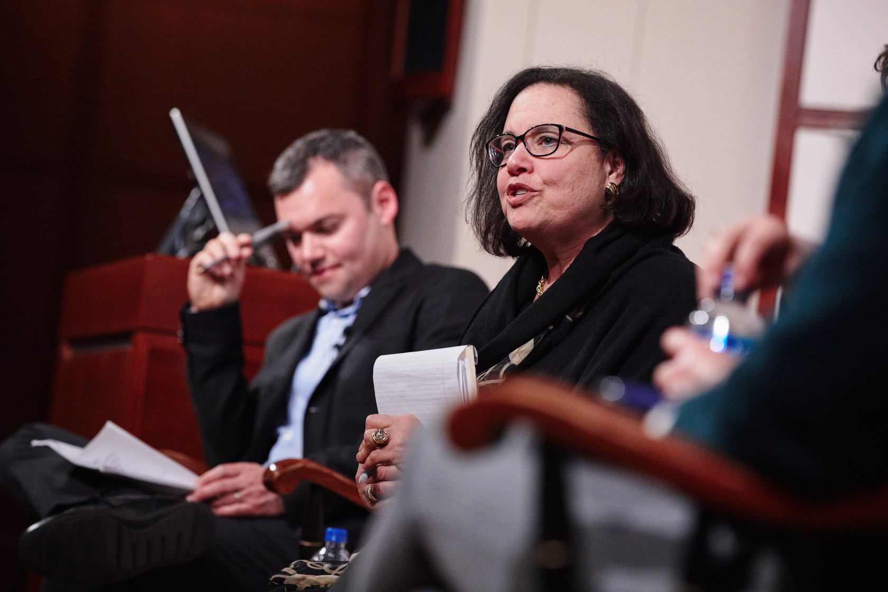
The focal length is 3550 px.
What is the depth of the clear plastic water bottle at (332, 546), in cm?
434.5
